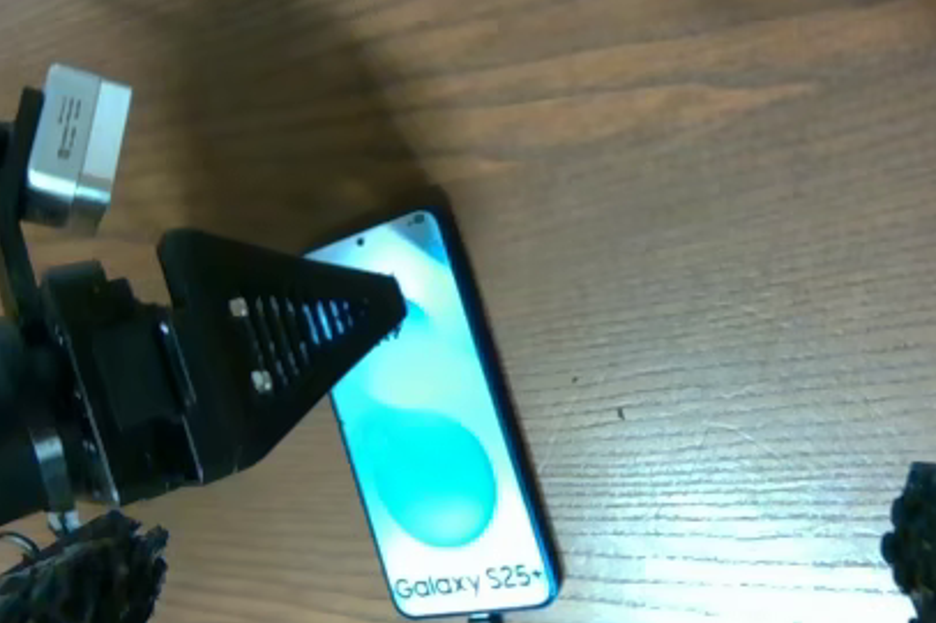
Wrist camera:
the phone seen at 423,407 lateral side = left
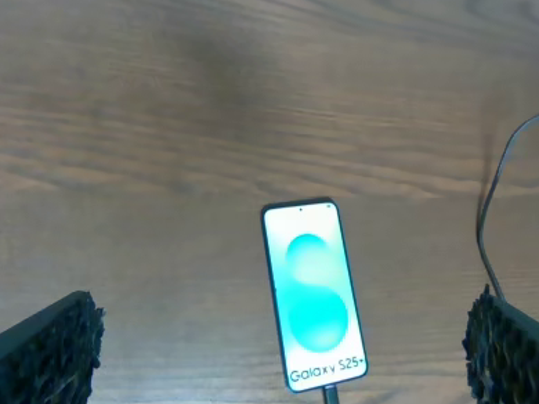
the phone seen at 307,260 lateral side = right
